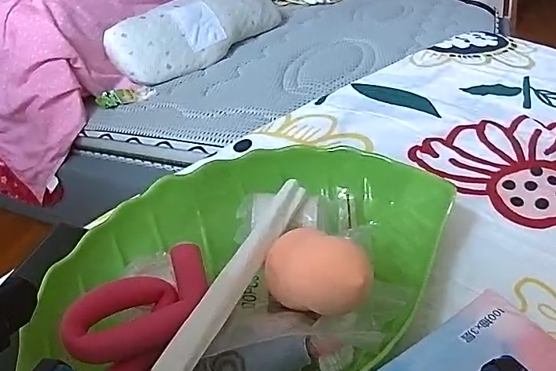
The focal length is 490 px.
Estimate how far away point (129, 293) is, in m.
0.22
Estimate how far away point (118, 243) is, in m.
0.27
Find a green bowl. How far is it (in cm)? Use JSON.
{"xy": [404, 201], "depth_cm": 27.0}
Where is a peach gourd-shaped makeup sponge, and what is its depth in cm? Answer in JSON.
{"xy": [313, 272], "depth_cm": 19.9}
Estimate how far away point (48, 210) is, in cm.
141.2
